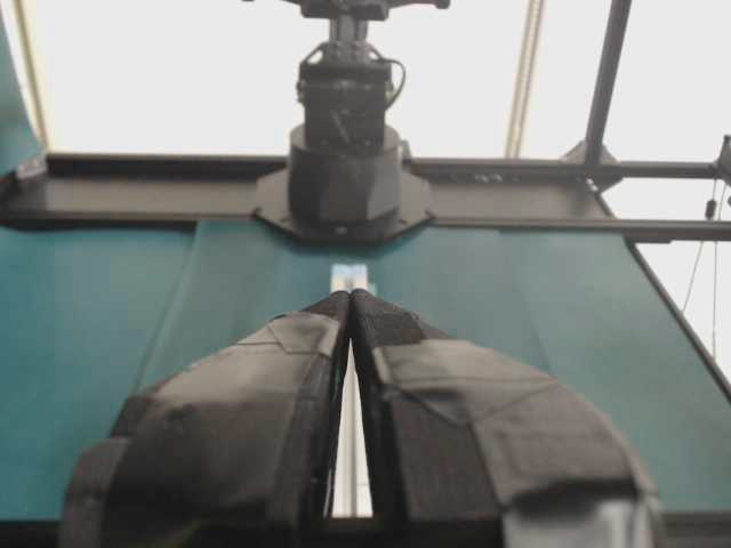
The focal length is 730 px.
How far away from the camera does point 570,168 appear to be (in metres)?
0.974

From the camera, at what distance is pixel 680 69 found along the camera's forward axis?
5.051 feet

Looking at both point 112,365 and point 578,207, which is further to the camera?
point 578,207

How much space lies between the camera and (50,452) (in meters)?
0.498

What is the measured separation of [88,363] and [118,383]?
39 mm

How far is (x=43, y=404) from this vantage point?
21.30 inches

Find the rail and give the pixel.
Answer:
(351,277)

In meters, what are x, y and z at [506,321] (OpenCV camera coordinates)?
(0.137, 0.046, 0.644)

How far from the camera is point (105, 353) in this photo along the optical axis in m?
0.600

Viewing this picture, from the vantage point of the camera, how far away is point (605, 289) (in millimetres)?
704

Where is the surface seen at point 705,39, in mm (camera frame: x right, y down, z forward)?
(737, -481, 1508)

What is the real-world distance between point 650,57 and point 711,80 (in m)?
0.145

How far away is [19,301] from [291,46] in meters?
0.999

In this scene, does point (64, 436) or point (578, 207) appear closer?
point (64, 436)

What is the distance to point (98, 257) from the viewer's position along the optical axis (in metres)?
0.741

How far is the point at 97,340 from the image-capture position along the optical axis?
0.615 meters

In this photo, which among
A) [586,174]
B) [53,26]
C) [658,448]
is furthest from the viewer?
[53,26]

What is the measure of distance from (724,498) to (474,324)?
0.238m
